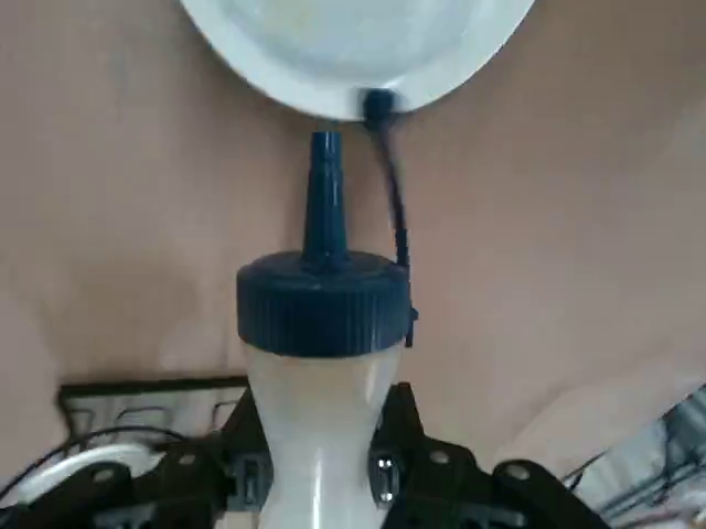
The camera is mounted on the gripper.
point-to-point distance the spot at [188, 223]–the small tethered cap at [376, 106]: 151 millimeters
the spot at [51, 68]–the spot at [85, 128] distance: 32 millimeters
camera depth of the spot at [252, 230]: 309 millimeters
